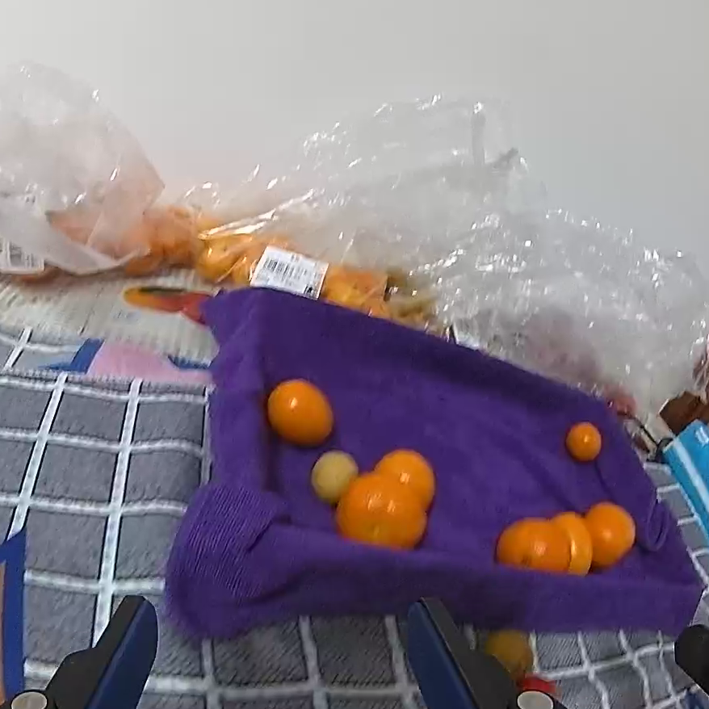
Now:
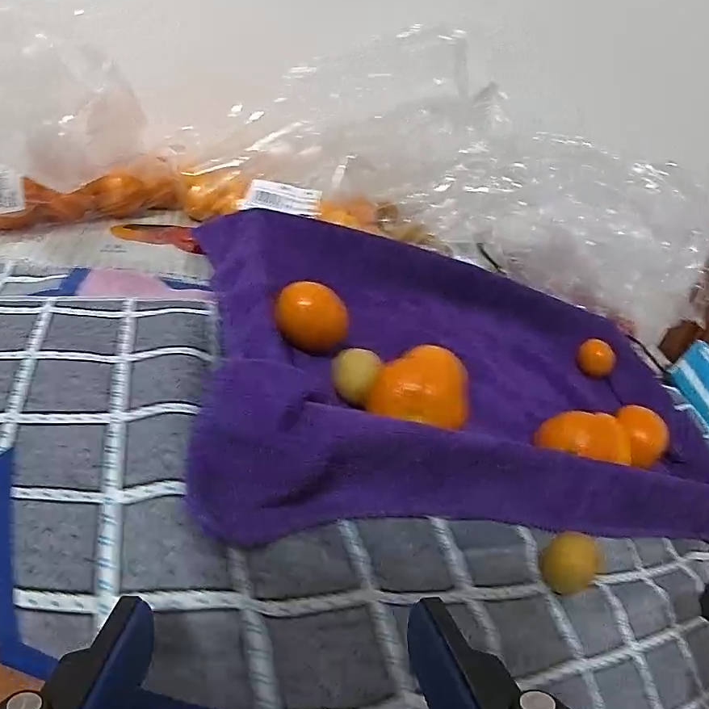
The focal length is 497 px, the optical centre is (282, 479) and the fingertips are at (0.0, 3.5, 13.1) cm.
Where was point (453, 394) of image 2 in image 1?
[414, 512]
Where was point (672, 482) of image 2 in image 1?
[625, 587]
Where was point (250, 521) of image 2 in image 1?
[221, 618]
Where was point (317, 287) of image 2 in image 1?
[306, 386]
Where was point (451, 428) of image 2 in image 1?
[404, 549]
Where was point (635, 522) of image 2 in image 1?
[587, 621]
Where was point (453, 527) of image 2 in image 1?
[400, 629]
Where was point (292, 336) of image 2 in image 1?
[282, 433]
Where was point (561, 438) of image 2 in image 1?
[517, 548]
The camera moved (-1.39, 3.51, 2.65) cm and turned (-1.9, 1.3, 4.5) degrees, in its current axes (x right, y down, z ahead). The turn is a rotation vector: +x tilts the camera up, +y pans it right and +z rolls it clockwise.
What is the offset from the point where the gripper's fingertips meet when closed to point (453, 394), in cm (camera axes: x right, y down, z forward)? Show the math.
Match in image 1: (414, 512)
Lens distortion: small
Corrected for the turn = (414, 512) rotated by (1.9, -1.3, -4.5) degrees = (403, 485)
Parallax in y = 485 - 394 = 91 px
Pixels from centre = 485 - 479 = 6 px
Depth = (focal length * move down - pixels from centre * move ahead) / parallax = (497 * 3.51 - 6 * 2.65) / 91 = (1744.47 - 15.9) / 91 = 1728.57 / 91 = 19.0 cm
Right of the camera ≈ 6.9 cm
Down from the camera ≈ -3.4 cm
Offset = (right, down, depth) - fingertips = (6.9, -3.4, 19.0) - (0.0, 3.5, 13.1) = (6.9, -6.9, 5.9) cm
Between the fingers? no
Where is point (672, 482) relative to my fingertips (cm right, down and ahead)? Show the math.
Match in image 1: (625, 587)
Lens distortion: too large to triangulate
Depth ≈ 20.3 cm
Right of the camera ≈ 20.6 cm
Down from the camera ≈ 0.2 cm
Offset = (right, down, depth) - fingertips = (20.6, 0.2, 20.3) - (0.0, 3.5, 13.1) = (20.6, -3.3, 7.2) cm
Between the fingers? no
